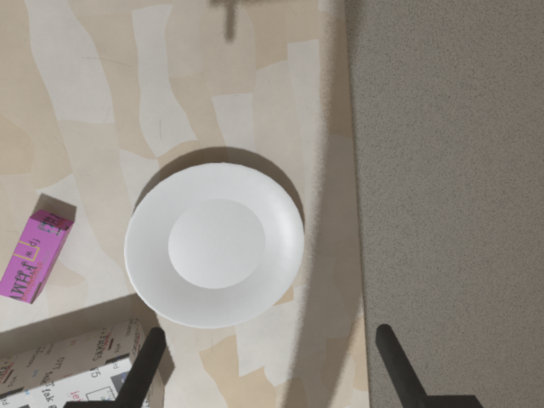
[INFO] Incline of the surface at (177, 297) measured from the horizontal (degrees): 22°
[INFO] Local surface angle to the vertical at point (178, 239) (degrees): 90°
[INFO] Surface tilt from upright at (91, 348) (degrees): 0°
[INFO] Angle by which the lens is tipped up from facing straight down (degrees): 21°
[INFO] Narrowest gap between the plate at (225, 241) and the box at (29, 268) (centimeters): 4.5cm
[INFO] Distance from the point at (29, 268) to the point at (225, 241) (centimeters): 16.8cm
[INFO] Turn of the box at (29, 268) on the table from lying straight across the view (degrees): 60°
